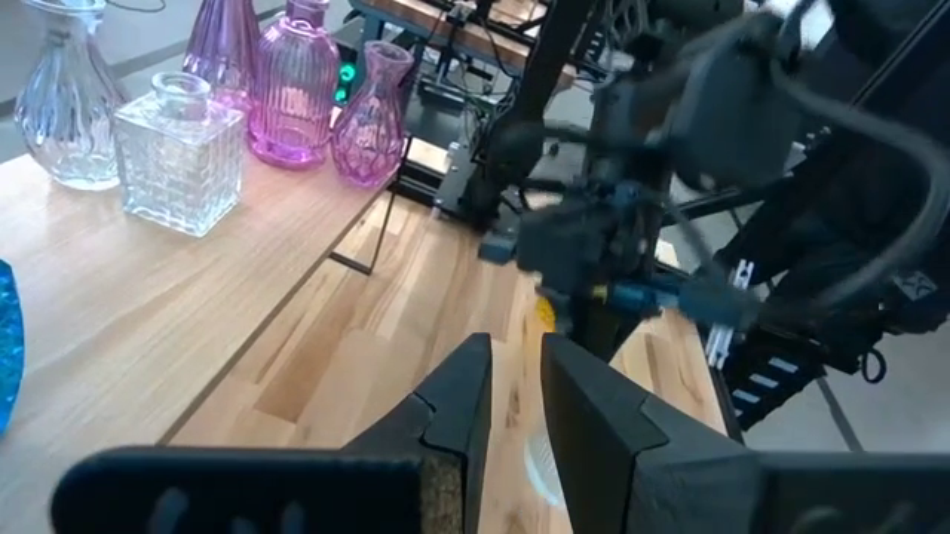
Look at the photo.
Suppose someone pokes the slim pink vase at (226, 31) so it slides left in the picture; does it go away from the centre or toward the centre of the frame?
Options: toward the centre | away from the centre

away from the centre

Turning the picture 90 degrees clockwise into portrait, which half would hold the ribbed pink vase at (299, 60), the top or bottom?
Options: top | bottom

top

